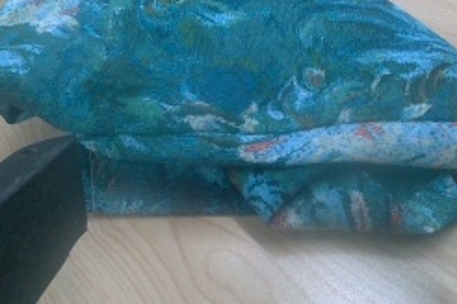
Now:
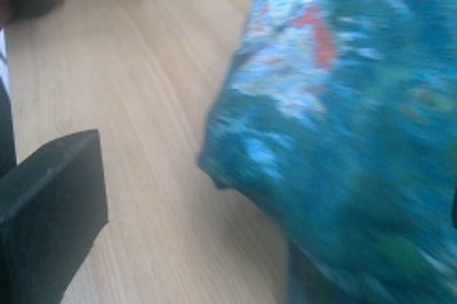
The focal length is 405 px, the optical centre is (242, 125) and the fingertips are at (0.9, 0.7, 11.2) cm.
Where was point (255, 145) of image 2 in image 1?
[3, 54]
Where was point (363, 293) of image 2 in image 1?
[122, 152]
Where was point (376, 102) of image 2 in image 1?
[120, 8]
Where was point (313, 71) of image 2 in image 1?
out of view
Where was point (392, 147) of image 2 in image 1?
[136, 37]
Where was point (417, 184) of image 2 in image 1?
[158, 59]
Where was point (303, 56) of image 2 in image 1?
out of view
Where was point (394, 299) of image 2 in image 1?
[145, 146]
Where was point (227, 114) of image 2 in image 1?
out of view
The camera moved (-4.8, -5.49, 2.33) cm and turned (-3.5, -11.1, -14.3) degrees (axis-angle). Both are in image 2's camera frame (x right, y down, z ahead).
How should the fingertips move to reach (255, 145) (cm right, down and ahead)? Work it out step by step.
In image 1: (3, 54)
Lens distortion: small
Without the rotation = (3, 54) rotated by (3.5, 11.1, 14.3) degrees = (121, -9)
Parallax in y = -9 - 145 = -154 px
Pixels from centre = -9 - 125 = -134 px
Depth = (focal length * move down - pixels from centre * move ahead) / parallax = (405 * (-5.49) - (-134) * 2.33) / (-154) = (-2223.45 - (-312.22)) / (-154) = -1911.23 / (-154) = 12.4 cm
Right of the camera = (x - centre x) * depth / focal length = (255 - 242) * 12.4 / 405 = 0.4 cm
Down from the camera = (y - centre y) * depth / focal length = (145 - 125) * 12.4 / 405 = 0.6 cm
From the fingertips = (right, down, depth) - fingertips = (0.4, 0.6, 12.4) - (0.9, 0.7, 11.2) = (-0.5, -0.1, 1.2) cm
Is that point where the fingertips would close? maybe
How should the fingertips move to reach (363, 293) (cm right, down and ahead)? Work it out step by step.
In image 1: (122, 152)
Lens distortion: small
Without the rotation = (122, 152) rotated by (3.5, 11.1, 14.3) degrees = (203, 107)
Parallax in y = 107 - 293 = -186 px
Pixels from centre = 107 - 125 = -18 px
Depth = (focal length * move down - pixels from centre * move ahead) / parallax = (405 * (-5.49) - (-18) * 2.33) / (-186) = (-2223.45 - (-41.94)) / (-186) = -2181.51 / (-186) = 11.7 cm
Right of the camera = (x - centre x) * depth / focal length = (363 - 242) * 11.7 / 405 = 3.5 cm
Down from the camera = (y - centre y) * depth / focal length = (293 - 125) * 11.7 / 405 = 4.9 cm
From the fingertips = (right, down, depth) - fingertips = (3.5, 4.9, 11.7) - (0.9, 0.7, 11.2) = (2.6, 4.2, 0.5) cm
Is that point where the fingertips would close? no
